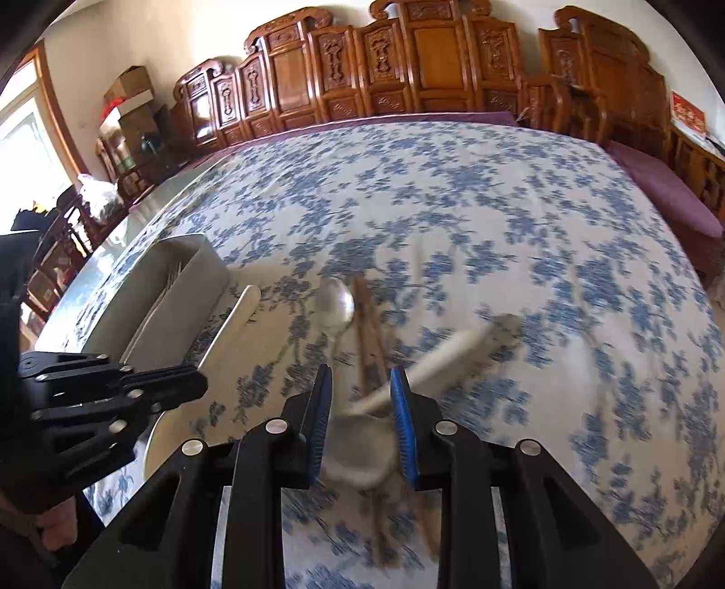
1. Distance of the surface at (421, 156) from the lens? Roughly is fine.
15 in from the camera.
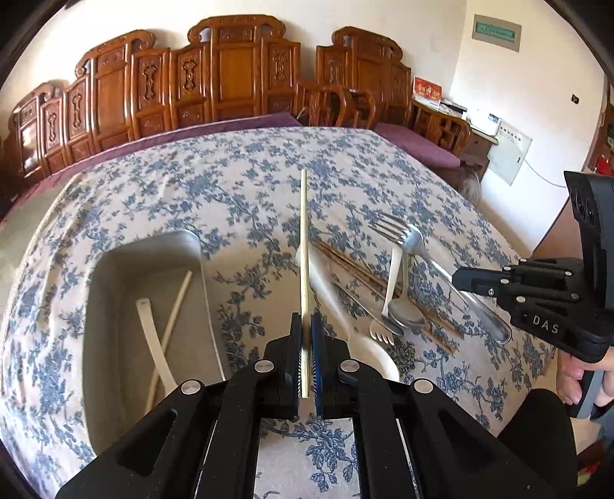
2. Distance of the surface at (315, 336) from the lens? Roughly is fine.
4 in from the camera.
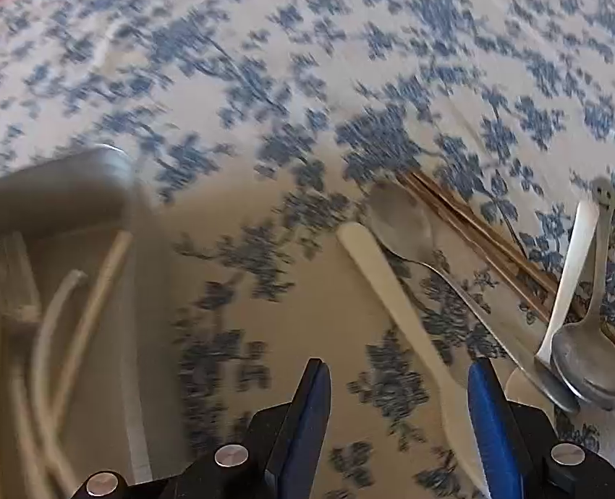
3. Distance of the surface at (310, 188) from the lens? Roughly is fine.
9 in from the camera.
